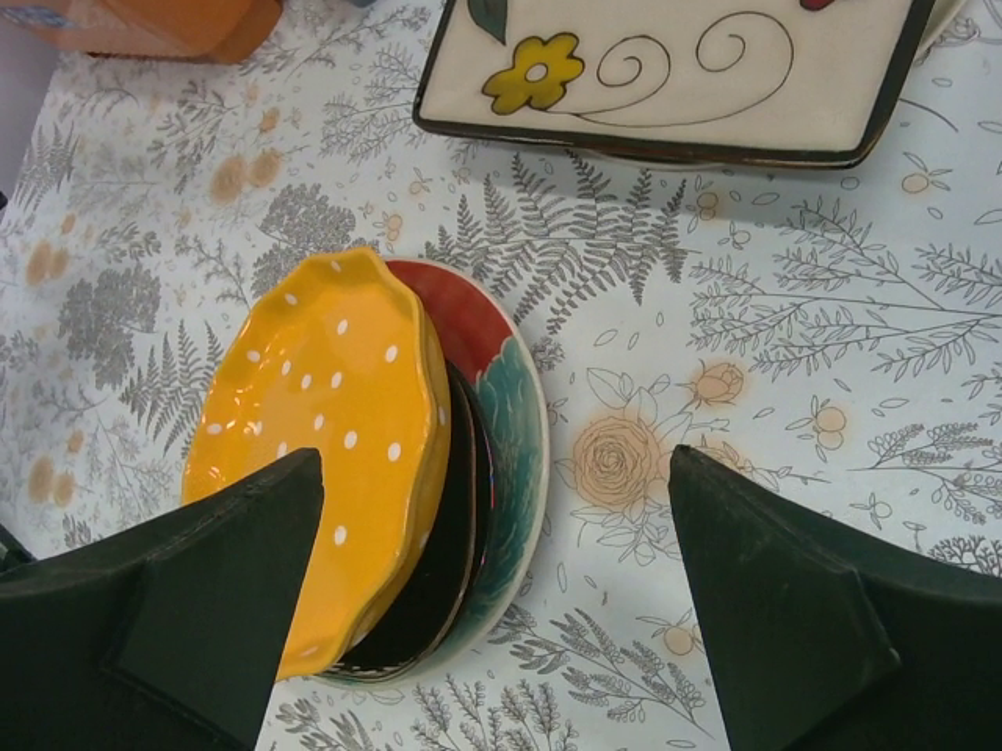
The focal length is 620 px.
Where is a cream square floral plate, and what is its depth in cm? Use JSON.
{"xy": [749, 82], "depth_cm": 23.2}
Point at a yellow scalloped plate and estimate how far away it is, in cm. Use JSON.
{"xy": [332, 368], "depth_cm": 29.3}
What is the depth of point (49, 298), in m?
0.568
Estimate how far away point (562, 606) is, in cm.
27.4
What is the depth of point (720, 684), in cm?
11.4
